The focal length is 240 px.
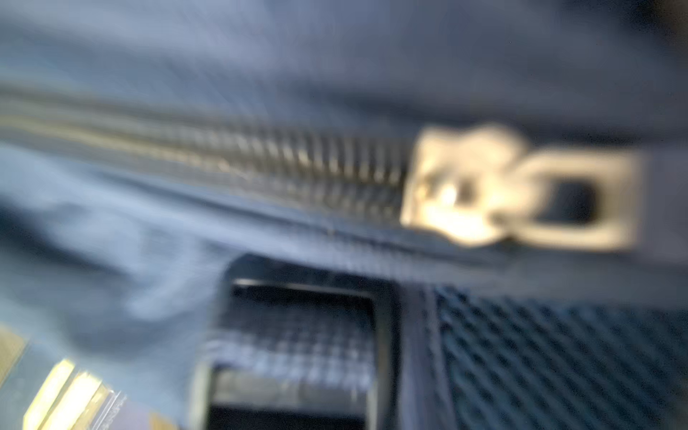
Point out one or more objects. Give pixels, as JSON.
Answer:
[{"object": "pale metal zip slider", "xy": [457, 186]}]

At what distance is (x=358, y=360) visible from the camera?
74 mm

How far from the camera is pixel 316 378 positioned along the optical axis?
0.237 ft

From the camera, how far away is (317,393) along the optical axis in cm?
6.9

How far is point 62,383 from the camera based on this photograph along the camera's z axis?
8.15 inches

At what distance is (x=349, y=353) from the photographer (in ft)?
0.246
